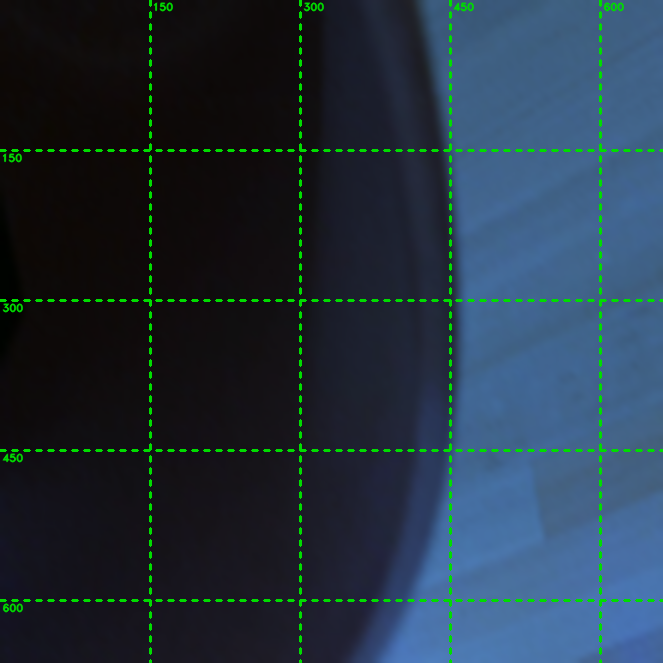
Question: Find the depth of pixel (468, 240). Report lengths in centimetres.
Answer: 16.8 centimetres.

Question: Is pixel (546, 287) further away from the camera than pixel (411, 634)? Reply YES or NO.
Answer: NO.

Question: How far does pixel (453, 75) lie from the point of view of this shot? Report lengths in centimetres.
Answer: 14.8 centimetres.

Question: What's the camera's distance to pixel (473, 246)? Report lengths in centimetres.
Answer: 16.9 centimetres.

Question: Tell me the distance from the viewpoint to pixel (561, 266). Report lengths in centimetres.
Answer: 17.4 centimetres.

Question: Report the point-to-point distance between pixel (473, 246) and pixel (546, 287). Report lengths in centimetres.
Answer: 2.4 centimetres.

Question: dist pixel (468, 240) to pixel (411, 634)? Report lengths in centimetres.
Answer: 13.5 centimetres.

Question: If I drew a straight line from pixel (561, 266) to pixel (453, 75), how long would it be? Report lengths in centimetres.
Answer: 5.3 centimetres.

